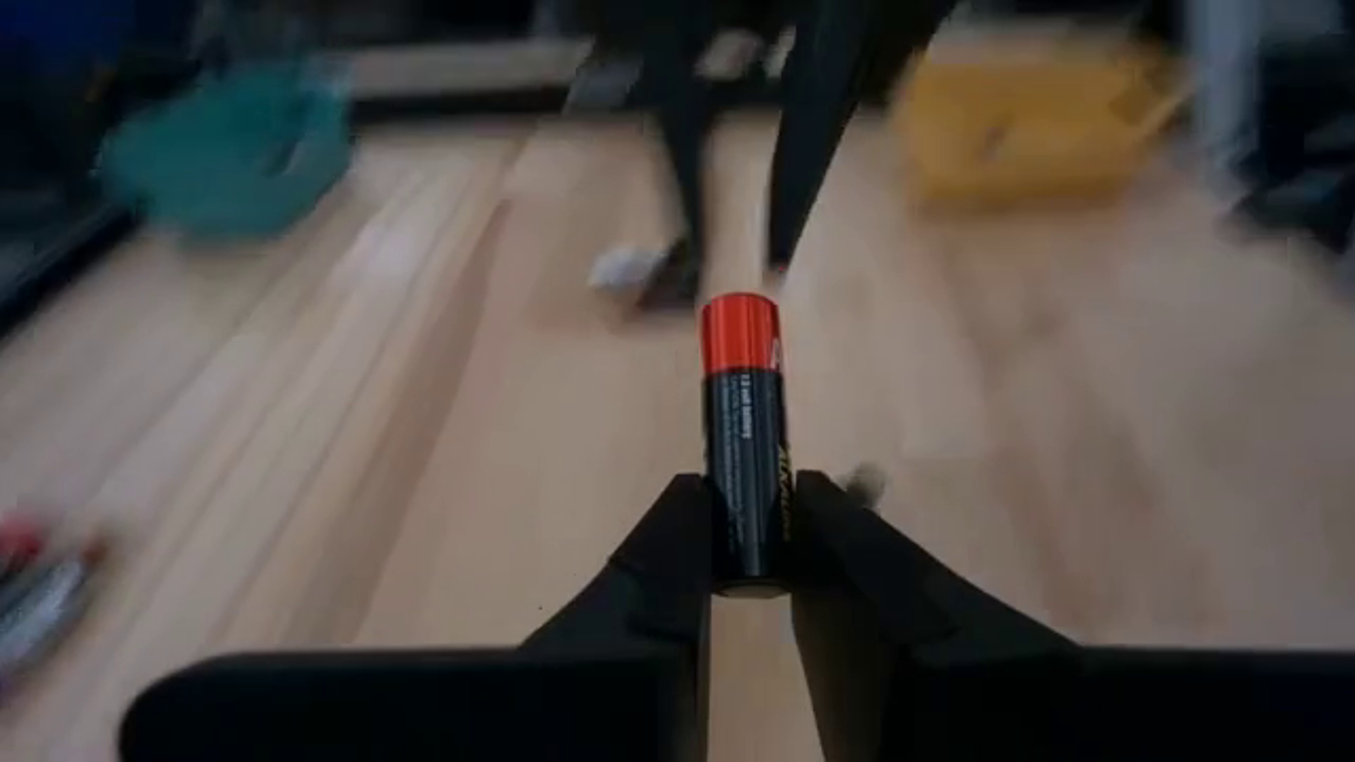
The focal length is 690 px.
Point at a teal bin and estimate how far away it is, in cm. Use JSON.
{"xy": [200, 178], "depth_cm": 40.9}
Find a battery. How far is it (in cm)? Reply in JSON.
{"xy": [742, 320], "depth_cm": 11.4}
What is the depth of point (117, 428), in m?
0.323
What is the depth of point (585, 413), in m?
0.312
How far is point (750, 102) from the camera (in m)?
0.540
